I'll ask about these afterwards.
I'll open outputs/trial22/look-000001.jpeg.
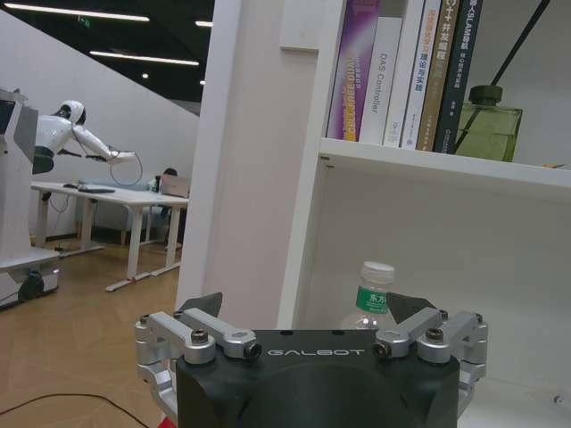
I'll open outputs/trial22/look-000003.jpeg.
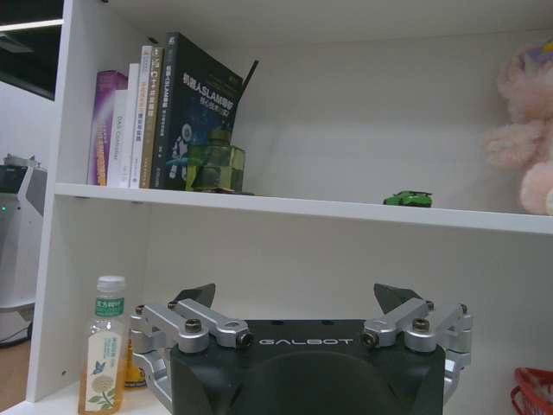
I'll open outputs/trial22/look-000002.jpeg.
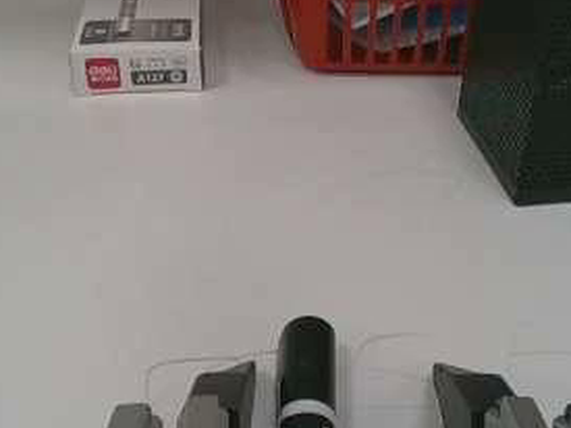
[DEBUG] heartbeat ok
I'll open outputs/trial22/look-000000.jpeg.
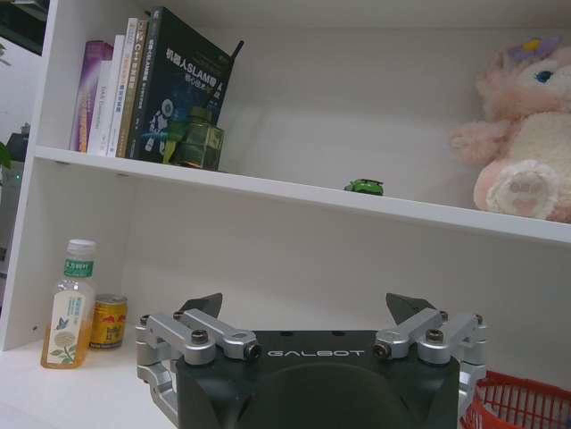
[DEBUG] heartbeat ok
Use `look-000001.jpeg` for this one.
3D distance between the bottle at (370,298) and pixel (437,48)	317 millimetres.
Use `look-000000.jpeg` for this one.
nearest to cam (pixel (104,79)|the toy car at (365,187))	The toy car at (365,187).
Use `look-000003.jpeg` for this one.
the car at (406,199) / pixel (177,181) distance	360 millimetres.
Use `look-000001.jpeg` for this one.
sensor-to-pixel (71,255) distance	3424 millimetres.
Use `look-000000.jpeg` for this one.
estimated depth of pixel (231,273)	716 millimetres.
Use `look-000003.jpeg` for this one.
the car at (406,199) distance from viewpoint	425 millimetres.
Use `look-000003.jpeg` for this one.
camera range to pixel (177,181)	569 millimetres.
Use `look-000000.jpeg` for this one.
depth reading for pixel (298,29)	686 millimetres.
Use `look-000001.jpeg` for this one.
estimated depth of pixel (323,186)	608 millimetres.
